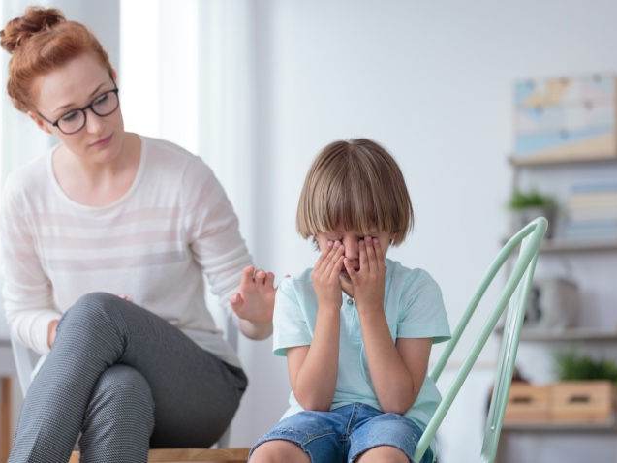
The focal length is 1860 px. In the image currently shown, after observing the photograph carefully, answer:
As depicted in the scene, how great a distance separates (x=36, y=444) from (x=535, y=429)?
15.2 ft

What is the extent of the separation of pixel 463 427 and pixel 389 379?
4.76 m

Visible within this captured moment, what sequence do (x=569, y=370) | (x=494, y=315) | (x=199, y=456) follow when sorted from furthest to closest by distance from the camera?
(x=569, y=370), (x=199, y=456), (x=494, y=315)

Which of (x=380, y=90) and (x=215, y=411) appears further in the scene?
(x=380, y=90)

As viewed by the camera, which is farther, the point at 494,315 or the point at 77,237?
the point at 77,237

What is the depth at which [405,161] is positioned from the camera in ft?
25.8

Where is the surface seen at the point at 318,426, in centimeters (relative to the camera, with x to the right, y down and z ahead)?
(1, 25, 235)

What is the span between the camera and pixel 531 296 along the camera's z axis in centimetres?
712

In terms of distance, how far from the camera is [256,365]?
791cm

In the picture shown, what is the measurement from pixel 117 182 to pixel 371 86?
15.1ft

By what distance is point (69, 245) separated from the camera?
3.50 meters

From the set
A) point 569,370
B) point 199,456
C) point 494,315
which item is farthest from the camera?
point 569,370

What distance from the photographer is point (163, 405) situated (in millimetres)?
3045

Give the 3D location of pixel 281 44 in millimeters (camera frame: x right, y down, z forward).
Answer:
(-123, -849, 8413)

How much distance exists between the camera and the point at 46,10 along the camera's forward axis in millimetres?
3532

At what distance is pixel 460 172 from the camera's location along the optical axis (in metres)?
7.76

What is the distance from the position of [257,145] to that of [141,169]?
4783 millimetres

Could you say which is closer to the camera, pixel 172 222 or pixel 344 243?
pixel 344 243

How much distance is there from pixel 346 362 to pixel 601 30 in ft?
17.0

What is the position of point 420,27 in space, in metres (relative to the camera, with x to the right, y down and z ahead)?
(0.48, -0.88, 7.99)

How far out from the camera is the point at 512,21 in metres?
7.73

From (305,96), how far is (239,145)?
1.70 ft

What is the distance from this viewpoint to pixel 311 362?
241cm
